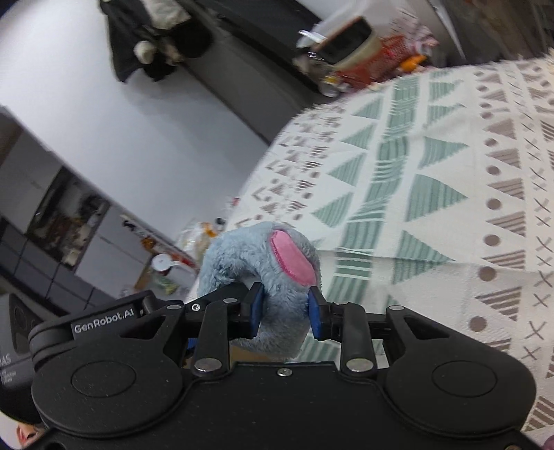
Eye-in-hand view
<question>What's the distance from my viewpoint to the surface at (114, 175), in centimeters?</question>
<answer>115.5 centimeters or so.</answer>
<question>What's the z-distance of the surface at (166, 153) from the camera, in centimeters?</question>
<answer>133.1 centimeters.</answer>
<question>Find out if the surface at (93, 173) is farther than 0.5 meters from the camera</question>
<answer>Yes</answer>
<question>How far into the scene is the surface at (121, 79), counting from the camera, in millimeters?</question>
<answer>The depth is 1001 millimeters.</answer>
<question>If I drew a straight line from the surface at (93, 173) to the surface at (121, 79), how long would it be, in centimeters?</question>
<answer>They're about 52.5 centimeters apart.</answer>
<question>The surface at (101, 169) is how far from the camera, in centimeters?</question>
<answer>About 110.1 centimeters.</answer>
